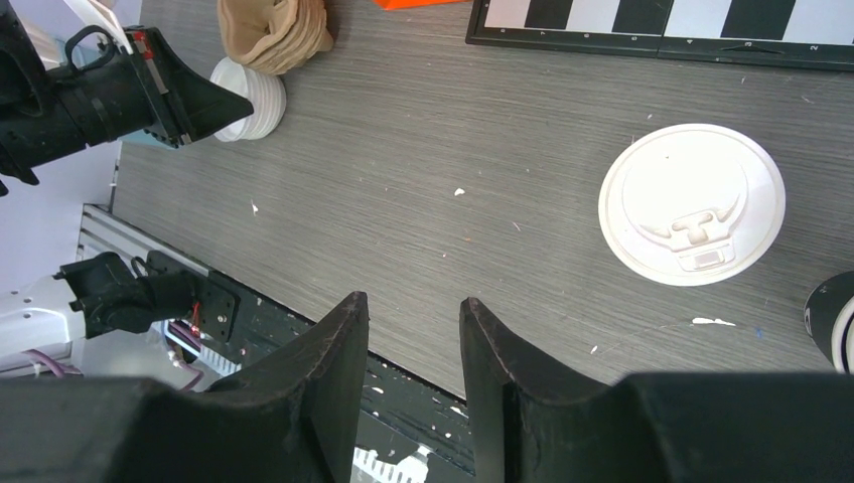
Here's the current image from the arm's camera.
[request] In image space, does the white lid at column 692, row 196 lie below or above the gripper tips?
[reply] Above.
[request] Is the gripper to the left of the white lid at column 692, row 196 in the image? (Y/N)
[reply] Y.
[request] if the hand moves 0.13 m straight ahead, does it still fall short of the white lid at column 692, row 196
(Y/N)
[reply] N.
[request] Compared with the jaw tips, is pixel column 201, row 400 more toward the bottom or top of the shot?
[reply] Bottom.
